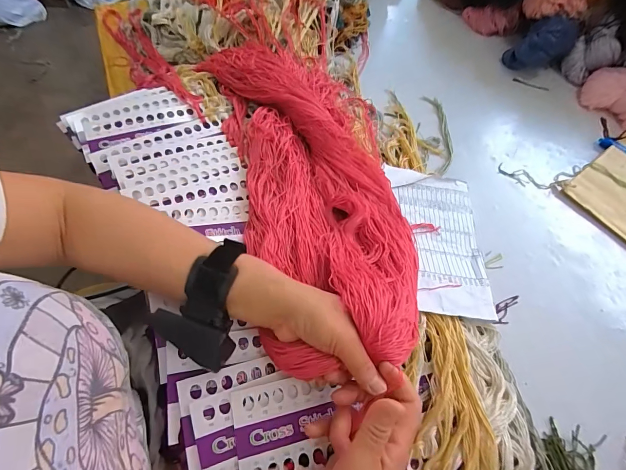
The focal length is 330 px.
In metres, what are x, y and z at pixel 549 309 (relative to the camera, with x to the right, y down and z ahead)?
(0.303, 0.095, 0.427)

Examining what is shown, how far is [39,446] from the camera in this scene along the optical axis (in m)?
0.159

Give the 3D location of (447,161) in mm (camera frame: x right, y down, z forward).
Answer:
(214, -116, 529)

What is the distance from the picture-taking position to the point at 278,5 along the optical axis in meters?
0.594

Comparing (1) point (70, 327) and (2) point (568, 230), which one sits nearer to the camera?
(1) point (70, 327)

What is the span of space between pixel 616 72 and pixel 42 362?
84.5 centimetres

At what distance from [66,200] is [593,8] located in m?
0.857

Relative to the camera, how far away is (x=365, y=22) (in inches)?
26.27

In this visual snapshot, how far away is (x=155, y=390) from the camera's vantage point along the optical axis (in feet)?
1.136

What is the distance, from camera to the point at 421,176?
0.476 meters

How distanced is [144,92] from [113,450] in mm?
491

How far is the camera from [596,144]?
55.2 cm

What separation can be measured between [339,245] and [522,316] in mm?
263

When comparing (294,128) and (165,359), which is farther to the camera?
(294,128)

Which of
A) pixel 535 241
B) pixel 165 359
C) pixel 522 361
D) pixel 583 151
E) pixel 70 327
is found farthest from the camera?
pixel 583 151

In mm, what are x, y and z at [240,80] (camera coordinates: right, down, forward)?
(-109, -233, 503)

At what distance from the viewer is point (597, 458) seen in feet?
1.158

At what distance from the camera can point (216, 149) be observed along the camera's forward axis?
0.443 metres

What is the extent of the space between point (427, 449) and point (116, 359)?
0.278 m

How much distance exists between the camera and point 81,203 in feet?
0.899

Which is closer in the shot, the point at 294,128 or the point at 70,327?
the point at 70,327

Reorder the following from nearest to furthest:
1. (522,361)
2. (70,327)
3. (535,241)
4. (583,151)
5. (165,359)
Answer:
(70,327), (165,359), (522,361), (535,241), (583,151)

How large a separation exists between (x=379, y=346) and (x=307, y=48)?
0.522 metres
